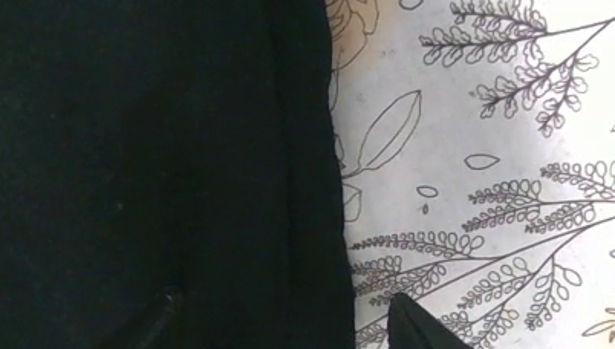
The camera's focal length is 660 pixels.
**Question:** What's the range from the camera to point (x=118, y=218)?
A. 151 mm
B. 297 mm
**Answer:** A

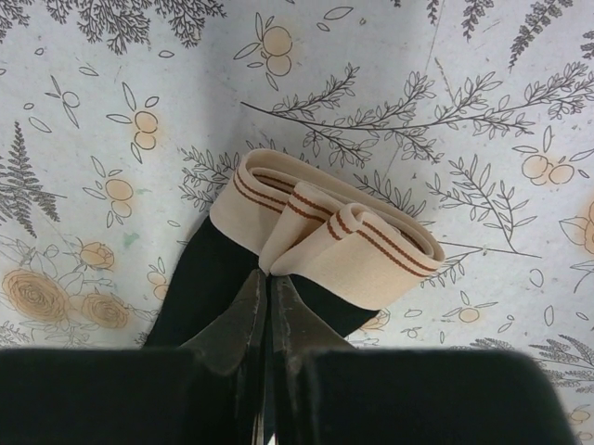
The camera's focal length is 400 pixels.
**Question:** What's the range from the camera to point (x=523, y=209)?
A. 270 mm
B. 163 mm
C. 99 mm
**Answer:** B

